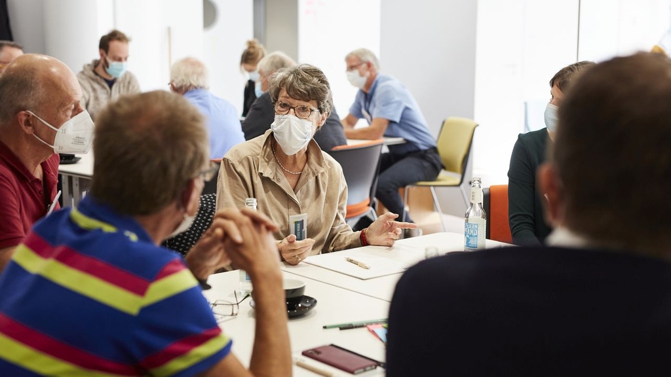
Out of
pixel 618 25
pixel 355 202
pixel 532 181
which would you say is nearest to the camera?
pixel 532 181

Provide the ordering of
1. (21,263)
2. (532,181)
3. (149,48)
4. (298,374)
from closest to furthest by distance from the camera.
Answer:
(21,263), (298,374), (532,181), (149,48)

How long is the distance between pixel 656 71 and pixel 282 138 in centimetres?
185

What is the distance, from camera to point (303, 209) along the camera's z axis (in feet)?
8.52

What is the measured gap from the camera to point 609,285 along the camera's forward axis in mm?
852

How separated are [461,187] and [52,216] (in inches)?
191

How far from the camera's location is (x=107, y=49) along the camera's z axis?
6.06m

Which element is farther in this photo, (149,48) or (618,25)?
(149,48)

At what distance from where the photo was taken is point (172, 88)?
186 inches

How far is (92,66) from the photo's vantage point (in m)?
6.12

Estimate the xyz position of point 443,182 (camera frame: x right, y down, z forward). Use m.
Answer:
(0.87, -0.05, 5.55)

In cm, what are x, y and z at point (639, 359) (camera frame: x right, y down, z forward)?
(38, 21, 86)

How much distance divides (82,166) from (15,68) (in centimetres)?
233

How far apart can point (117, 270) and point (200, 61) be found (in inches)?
152

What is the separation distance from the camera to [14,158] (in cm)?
218

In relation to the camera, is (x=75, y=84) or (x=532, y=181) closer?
(x=75, y=84)

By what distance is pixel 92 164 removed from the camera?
117 centimetres

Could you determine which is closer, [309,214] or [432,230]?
[309,214]

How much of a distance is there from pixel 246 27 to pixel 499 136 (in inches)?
166

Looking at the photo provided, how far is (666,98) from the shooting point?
0.83m

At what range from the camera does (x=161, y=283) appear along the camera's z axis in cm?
102

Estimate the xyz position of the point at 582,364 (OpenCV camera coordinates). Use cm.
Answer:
(31, 22, 87)

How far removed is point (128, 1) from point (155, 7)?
388 millimetres
